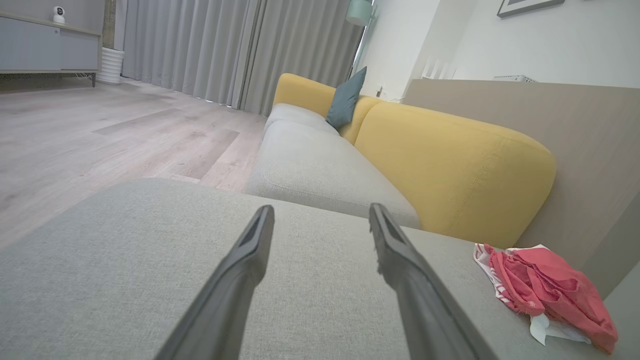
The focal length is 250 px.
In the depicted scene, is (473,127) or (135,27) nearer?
(473,127)

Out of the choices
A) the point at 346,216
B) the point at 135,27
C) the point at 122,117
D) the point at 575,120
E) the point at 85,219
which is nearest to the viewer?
the point at 85,219

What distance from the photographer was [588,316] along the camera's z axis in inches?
13.61

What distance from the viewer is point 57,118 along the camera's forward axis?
1.409 m

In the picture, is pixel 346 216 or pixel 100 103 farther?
pixel 100 103

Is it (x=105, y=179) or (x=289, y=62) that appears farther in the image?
(x=289, y=62)

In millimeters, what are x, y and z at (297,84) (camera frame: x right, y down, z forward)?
(-262, -1216, 2783)

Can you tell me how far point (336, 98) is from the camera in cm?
213.0

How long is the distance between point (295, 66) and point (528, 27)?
111.69 inches

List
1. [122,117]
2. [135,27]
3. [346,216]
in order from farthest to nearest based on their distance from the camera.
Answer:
[135,27], [122,117], [346,216]

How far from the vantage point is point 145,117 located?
1.935 metres

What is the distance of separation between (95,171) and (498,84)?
72.23 inches

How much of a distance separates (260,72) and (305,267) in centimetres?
369.2

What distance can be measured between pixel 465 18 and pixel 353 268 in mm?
2176

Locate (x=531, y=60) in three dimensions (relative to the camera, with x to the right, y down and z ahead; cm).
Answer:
(109.3, -67.6, 121.1)

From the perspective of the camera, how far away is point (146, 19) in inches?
118.24

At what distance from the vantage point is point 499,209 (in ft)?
2.399

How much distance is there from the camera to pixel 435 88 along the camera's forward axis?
154.2cm

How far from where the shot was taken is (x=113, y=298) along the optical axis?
0.737 ft

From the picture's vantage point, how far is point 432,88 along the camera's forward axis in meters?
1.572

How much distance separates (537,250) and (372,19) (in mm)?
3666

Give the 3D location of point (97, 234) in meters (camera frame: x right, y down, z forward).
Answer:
(-0.276, 0.054, 0.292)

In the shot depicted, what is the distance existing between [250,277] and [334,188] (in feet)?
2.207
